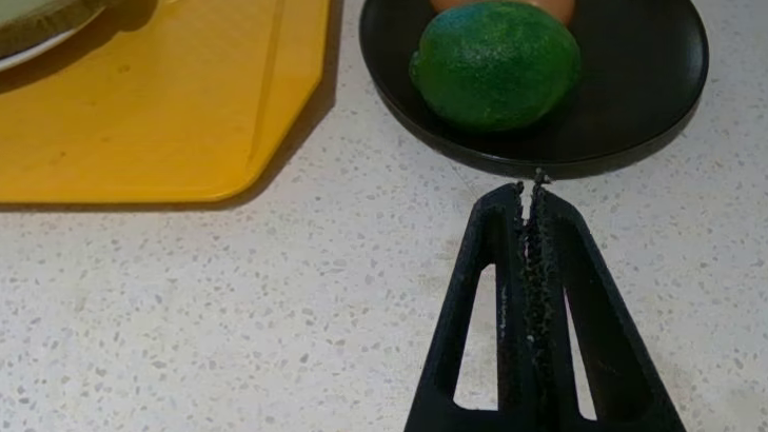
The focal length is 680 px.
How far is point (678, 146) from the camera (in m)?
0.375
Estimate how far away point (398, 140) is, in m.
0.366
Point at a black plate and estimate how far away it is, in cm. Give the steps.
Location: (635, 24)
Opposite edges: (363, 52), (706, 40)
Size in the image = sqrt((706 - 363)^2 + (52 - 40)^2) = 343 px
Physical size: about 19.8 cm
Distance = focal length * physical size / size in the image = 680 * 19.8 / 343 = 39.3 cm
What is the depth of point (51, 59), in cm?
38.6
